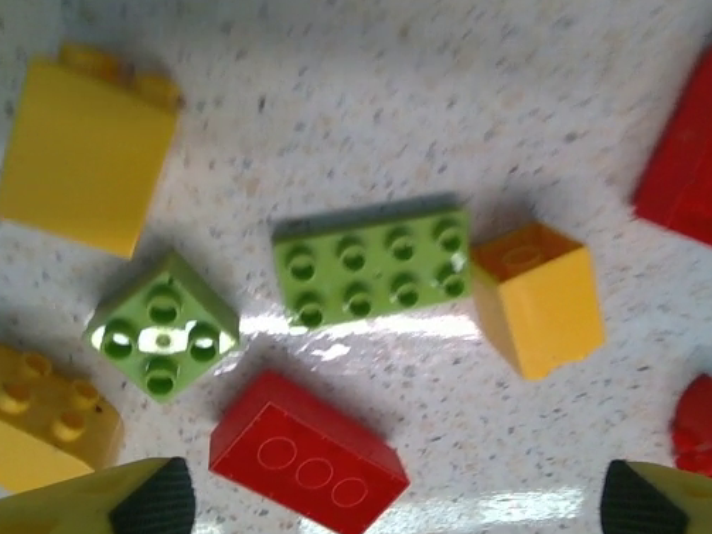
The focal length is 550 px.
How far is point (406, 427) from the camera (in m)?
0.217
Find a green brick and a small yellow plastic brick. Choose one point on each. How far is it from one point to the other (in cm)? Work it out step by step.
Green brick: pixel (164, 329), depth ≈ 15.7 cm
Small yellow plastic brick: pixel (535, 289), depth ≈ 17.1 cm
Gap across the image ≈ 11.0 cm
Depth gap = 17.1 - 15.7 = 1.4 cm
Total distance = √(gap across the image² + depth gap²) = √(11.0² + 1.4²) = 11.1 cm
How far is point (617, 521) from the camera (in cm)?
8.7
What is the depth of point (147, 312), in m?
0.152
